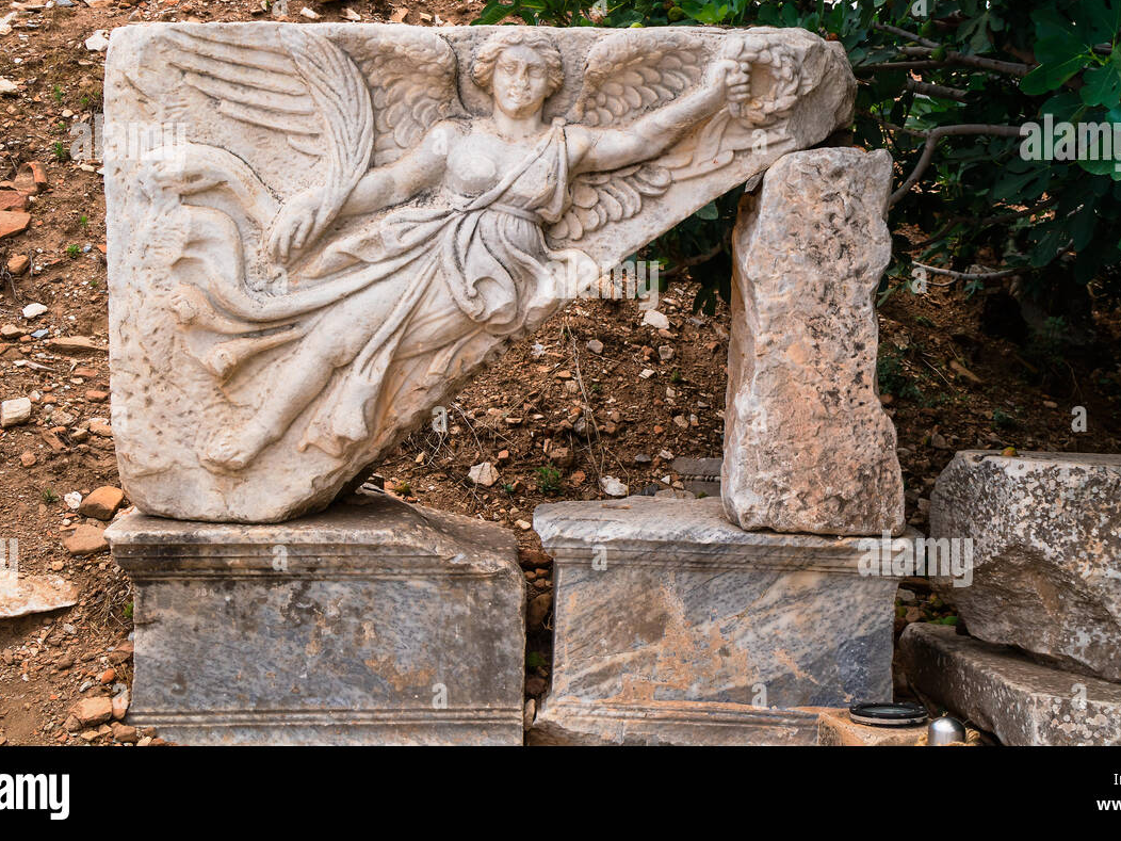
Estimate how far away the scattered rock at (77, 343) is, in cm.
443.0
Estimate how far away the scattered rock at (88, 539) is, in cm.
362.5
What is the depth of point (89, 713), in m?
3.031
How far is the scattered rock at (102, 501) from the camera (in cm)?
377.0
